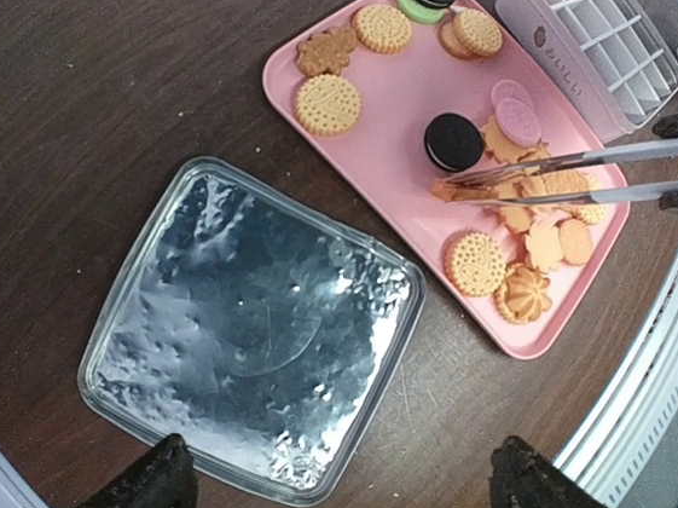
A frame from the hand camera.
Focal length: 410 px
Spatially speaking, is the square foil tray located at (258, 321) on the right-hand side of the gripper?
nope
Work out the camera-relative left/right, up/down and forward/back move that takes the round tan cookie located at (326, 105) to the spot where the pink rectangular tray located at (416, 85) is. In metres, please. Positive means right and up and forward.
(0.070, 0.030, 0.029)
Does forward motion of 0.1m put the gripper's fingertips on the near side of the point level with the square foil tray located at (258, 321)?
yep
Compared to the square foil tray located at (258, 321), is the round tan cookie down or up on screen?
up
